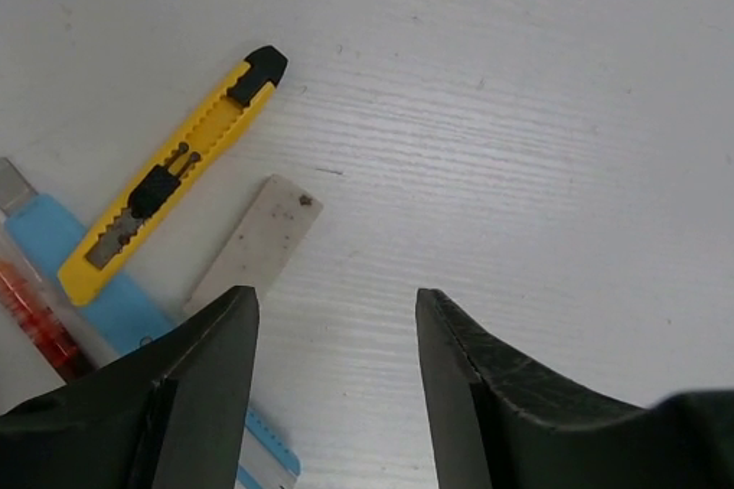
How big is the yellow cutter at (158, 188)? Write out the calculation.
True size ~ 10.2 cm
Endpoints: (66, 290), (281, 53)
Size in the image = sqrt((281 - 66)**2 + (290 - 53)**2) = 320 px
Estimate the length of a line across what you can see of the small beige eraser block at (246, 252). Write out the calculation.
True size ~ 2.1 cm
Endpoints: (228, 240), (279, 274)
Size in the image = sqrt((279 - 228)**2 + (274 - 240)**2) = 61 px
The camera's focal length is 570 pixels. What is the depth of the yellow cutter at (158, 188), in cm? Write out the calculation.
Depth = focal length * true size / size in the image = 570 * 10.2 / 320 = 18.2 cm
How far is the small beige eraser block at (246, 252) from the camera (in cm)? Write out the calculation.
Depth = focal length * true size / size in the image = 570 * 2.1 / 61 = 19.6 cm
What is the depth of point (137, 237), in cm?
17.7
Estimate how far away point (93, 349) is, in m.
0.183
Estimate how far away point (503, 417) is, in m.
0.065
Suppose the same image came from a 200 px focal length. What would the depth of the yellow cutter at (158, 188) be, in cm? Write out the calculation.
Depth = focal length * true size / size in the image = 200 * 10.2 / 320 = 6.4 cm
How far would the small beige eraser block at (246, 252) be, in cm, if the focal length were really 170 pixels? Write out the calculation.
Depth = focal length * true size / size in the image = 170 * 2.1 / 61 = 5.9 cm
